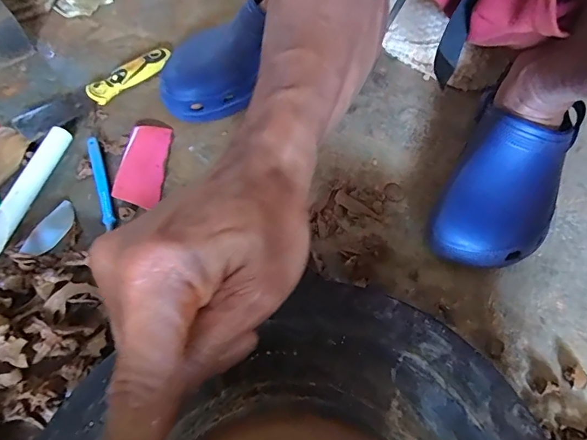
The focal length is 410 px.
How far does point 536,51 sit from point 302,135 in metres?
0.283

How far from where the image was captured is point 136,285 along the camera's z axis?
0.148 meters

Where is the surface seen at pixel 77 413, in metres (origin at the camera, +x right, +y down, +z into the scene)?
(-0.134, 0.122, 0.264)

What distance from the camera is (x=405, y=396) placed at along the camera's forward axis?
0.262 m

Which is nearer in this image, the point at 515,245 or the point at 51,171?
the point at 515,245

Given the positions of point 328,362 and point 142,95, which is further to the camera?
point 142,95

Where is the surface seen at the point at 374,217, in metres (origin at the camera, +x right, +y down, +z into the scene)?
(0.088, -0.002, 0.430)

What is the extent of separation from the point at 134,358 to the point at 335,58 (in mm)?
196

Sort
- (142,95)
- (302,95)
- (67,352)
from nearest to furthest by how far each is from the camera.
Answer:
(302,95) < (67,352) < (142,95)

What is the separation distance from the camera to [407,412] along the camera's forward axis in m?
0.258

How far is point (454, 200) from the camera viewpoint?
383 mm

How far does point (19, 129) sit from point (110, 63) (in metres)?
0.134

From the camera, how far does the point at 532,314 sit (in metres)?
0.375

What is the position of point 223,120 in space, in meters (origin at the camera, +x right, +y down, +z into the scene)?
(-0.078, -0.115, 0.494)

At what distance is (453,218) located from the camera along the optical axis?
1.235ft

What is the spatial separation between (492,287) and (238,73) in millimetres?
352

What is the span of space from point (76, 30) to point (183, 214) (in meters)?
0.533

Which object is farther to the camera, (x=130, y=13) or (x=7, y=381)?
(x=130, y=13)

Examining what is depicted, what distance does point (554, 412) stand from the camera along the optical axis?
33.2 cm

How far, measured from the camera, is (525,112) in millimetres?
379

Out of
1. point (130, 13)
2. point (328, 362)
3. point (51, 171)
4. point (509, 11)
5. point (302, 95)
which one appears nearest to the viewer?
point (302, 95)

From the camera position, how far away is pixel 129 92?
51.8cm

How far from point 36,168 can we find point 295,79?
348 millimetres
